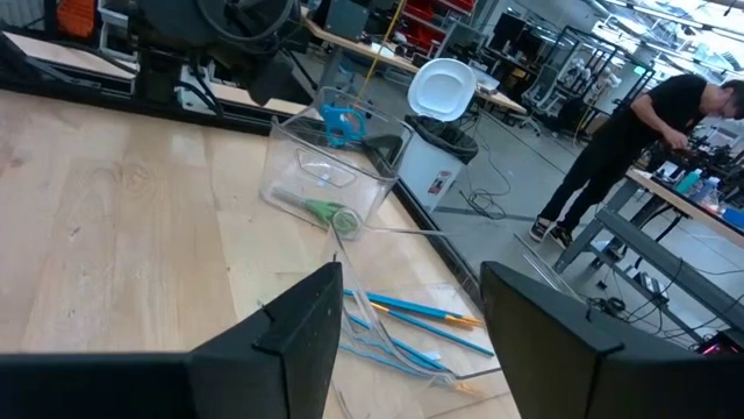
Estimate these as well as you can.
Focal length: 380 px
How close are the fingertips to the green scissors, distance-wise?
about 39.5 cm
